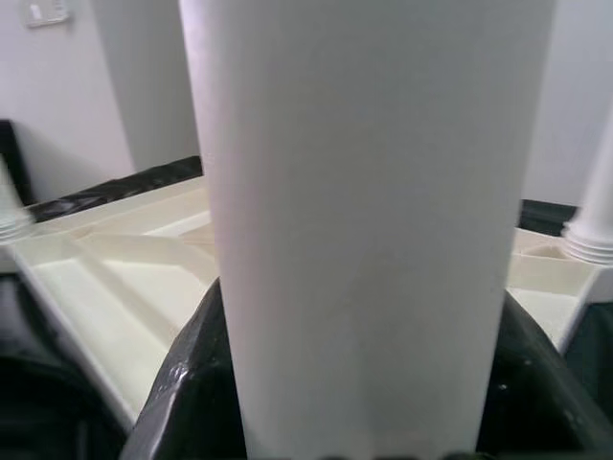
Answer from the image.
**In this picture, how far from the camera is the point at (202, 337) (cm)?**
Roughly 6.2 centimeters from the viewpoint.

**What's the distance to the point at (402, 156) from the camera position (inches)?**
That's 1.8 inches.

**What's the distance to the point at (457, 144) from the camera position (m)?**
Close to 0.048 meters.

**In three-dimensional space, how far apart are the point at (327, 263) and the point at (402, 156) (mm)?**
~17 millimeters

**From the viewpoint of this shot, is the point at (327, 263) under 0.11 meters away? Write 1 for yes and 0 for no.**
1

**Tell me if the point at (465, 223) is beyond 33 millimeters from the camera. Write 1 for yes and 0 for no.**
1

